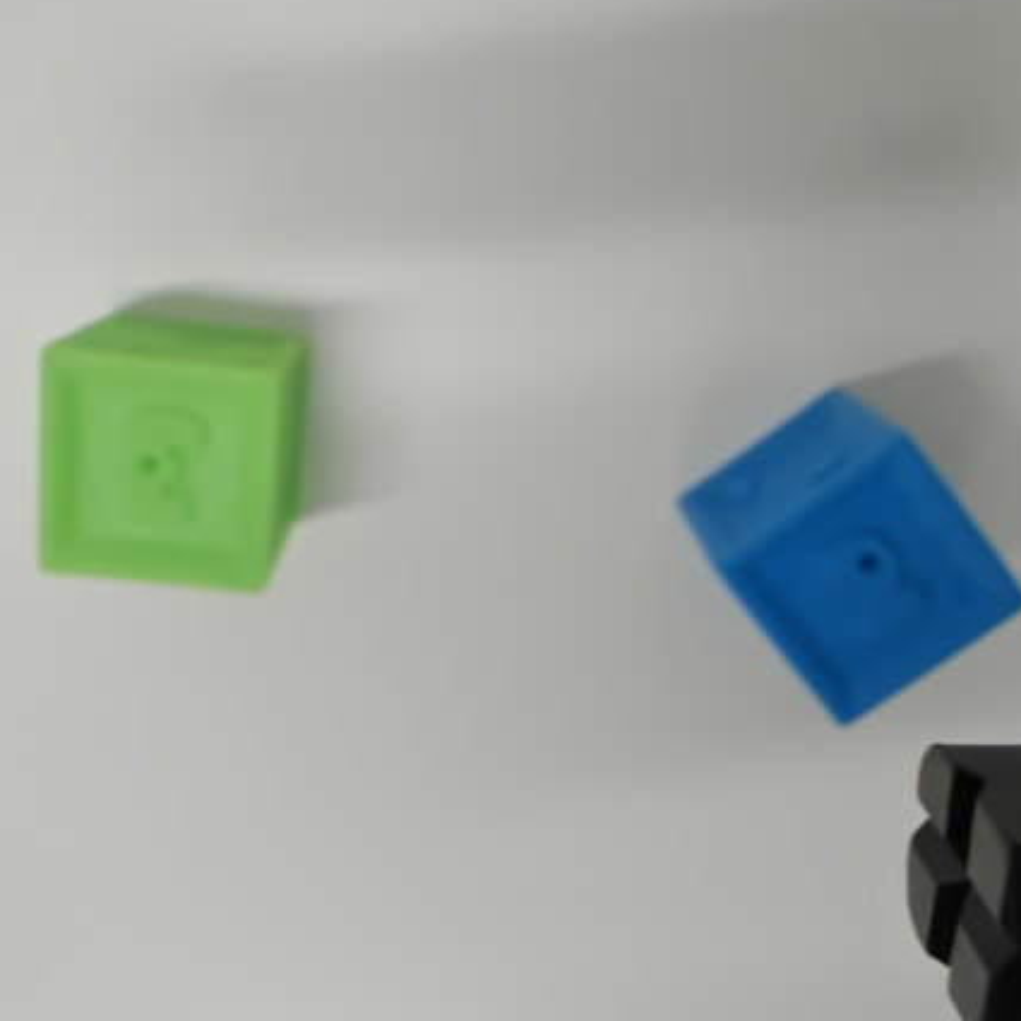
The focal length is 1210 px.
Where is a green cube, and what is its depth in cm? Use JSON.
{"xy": [176, 419], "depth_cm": 28.5}
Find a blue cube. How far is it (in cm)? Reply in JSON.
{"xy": [832, 527], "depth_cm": 28.7}
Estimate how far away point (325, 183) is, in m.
0.319
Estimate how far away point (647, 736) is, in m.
0.354
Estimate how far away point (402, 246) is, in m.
0.322
